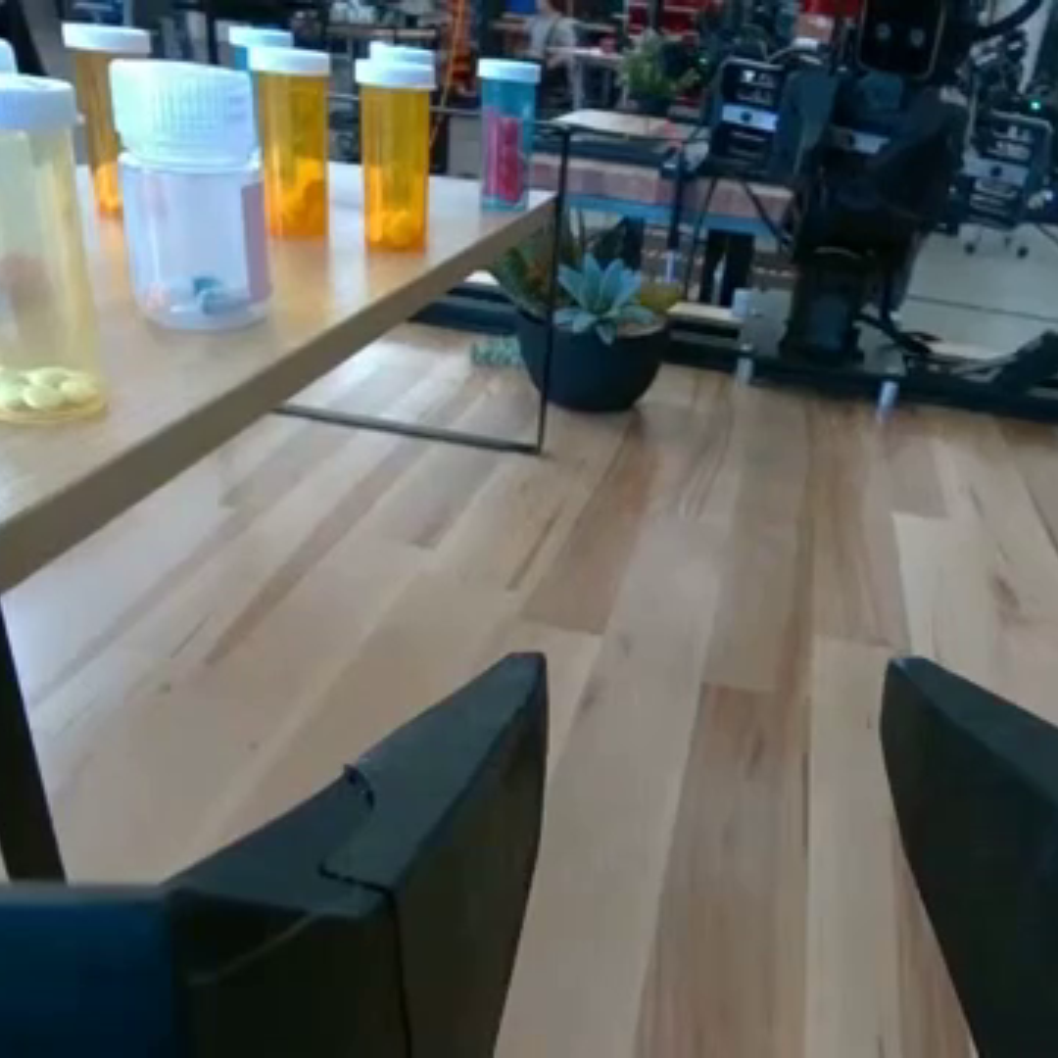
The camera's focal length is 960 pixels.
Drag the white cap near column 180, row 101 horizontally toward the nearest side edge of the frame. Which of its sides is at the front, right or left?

Left

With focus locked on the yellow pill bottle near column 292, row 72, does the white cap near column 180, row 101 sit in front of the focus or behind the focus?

In front of the focus

